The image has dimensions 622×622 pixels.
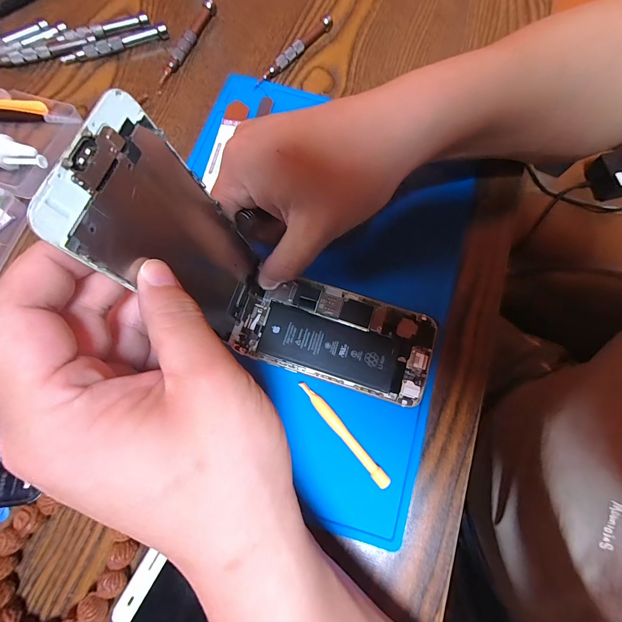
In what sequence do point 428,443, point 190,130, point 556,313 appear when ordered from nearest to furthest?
1. point 428,443
2. point 190,130
3. point 556,313

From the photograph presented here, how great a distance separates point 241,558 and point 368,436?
12.3 centimetres

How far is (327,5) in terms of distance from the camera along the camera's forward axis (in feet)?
1.047

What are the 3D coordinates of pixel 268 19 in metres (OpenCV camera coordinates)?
(-0.042, -0.282, 0.313)

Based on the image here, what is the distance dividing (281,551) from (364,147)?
17.6cm

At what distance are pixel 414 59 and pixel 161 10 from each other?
248mm

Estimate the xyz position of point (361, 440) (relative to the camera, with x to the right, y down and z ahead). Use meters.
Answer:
(0.034, 0.086, 0.214)

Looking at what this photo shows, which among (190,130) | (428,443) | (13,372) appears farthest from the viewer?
(190,130)

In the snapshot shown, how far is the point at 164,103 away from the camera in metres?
0.284

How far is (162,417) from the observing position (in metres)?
0.105

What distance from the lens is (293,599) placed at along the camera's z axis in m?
0.113

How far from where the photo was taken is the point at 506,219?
0.265 m

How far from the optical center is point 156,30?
296 millimetres

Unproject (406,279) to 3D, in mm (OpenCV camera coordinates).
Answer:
(73, -24, 245)

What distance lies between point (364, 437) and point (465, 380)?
0.084 m

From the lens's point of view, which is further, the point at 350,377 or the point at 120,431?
the point at 350,377

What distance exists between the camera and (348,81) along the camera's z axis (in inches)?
11.71

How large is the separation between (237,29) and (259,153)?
0.792 ft

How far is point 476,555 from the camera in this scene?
35.5cm

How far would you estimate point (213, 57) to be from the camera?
29.8 centimetres

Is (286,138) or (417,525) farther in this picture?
(417,525)

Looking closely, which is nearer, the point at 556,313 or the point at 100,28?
the point at 100,28

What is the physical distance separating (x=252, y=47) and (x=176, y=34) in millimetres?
73
